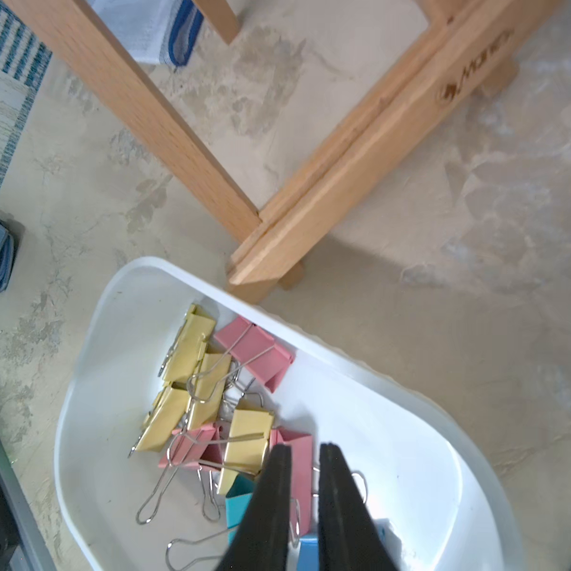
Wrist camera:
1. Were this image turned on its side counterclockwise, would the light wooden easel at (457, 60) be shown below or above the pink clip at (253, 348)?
above
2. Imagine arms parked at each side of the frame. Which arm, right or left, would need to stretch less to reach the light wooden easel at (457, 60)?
right
